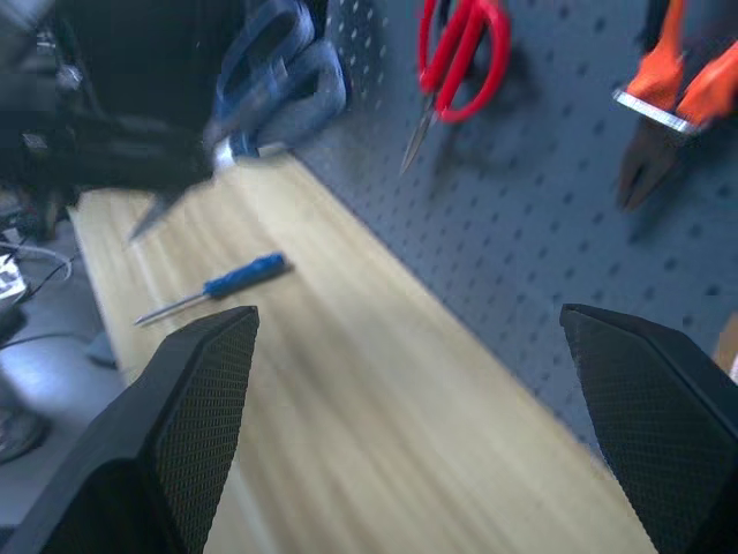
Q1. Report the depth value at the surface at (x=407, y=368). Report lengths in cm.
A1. 36.9 cm

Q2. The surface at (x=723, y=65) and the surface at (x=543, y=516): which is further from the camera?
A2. the surface at (x=543, y=516)

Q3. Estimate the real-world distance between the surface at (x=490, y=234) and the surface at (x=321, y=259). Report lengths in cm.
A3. 18.9 cm

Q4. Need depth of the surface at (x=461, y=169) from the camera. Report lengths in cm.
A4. 34.1 cm

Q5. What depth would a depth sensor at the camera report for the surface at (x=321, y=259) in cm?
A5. 46.5 cm

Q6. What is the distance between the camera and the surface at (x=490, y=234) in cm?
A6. 33.9 cm

